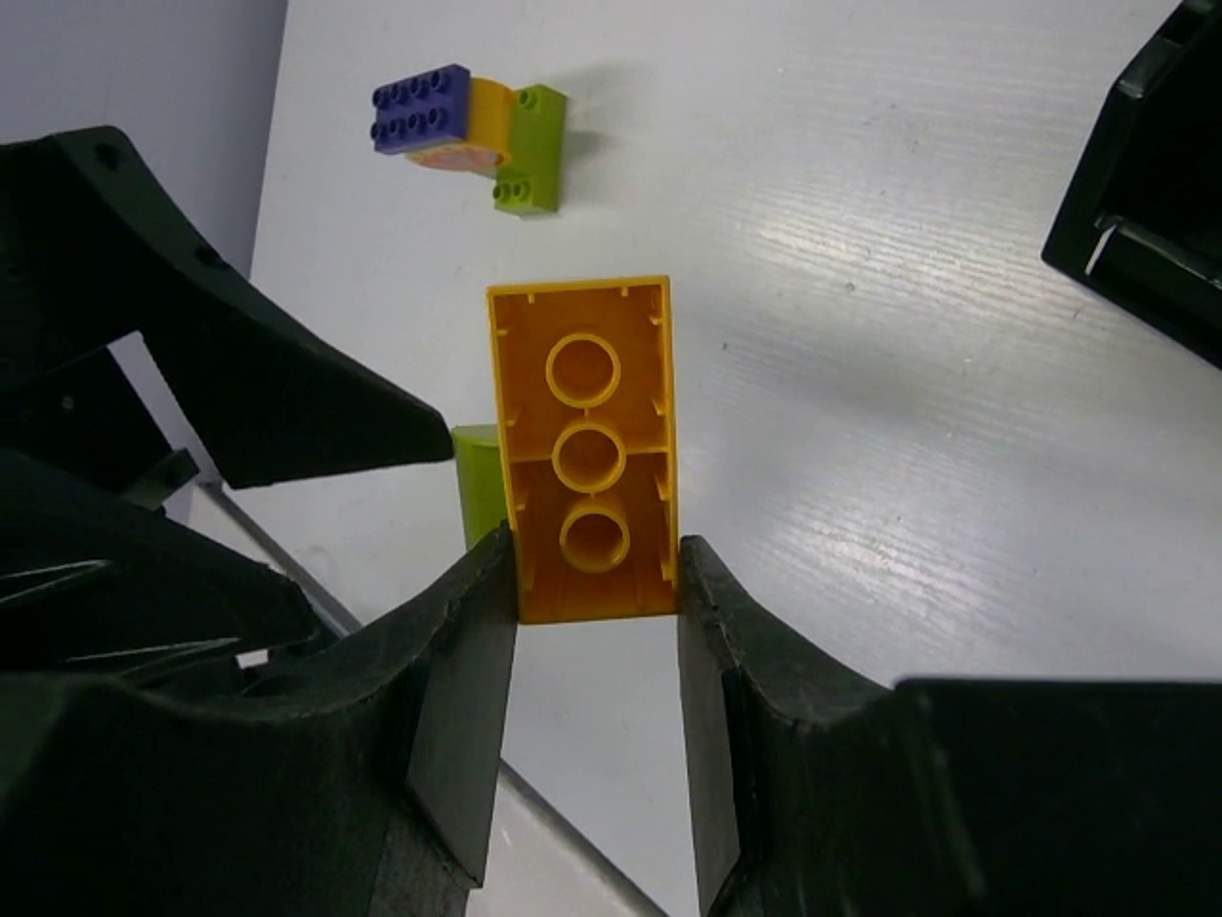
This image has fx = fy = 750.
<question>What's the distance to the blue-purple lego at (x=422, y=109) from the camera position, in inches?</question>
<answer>Close to 13.7 in.</answer>
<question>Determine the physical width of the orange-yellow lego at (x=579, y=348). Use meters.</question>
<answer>It's about 0.031 m across.</answer>
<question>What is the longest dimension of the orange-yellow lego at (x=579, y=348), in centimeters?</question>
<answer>It's about 6.1 cm long.</answer>
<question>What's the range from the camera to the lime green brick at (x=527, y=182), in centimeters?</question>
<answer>Looks like 39.9 cm.</answer>
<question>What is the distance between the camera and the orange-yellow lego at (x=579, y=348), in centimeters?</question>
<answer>Approximately 13.3 cm.</answer>
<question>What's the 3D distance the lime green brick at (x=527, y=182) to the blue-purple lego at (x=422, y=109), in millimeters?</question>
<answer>They're about 68 mm apart.</answer>
